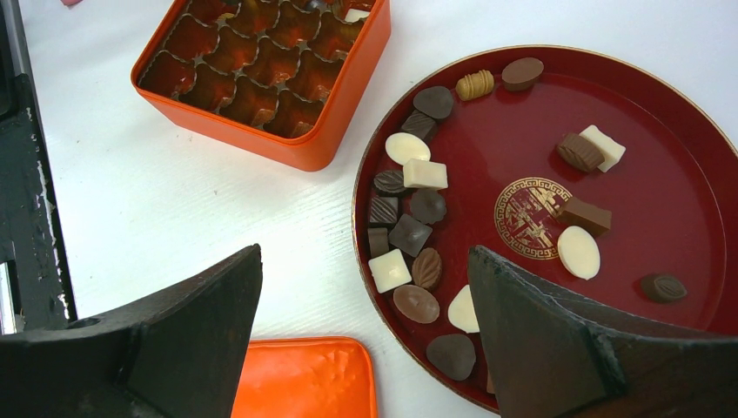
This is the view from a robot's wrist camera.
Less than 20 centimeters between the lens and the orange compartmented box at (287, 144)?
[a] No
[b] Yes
[a]
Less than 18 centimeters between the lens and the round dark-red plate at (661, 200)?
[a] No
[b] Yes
[a]
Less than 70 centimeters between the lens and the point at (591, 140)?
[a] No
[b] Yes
[b]
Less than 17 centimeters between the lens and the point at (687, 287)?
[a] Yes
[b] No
[b]
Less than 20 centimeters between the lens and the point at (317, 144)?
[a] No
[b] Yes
[a]
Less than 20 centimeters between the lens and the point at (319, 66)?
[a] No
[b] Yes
[a]
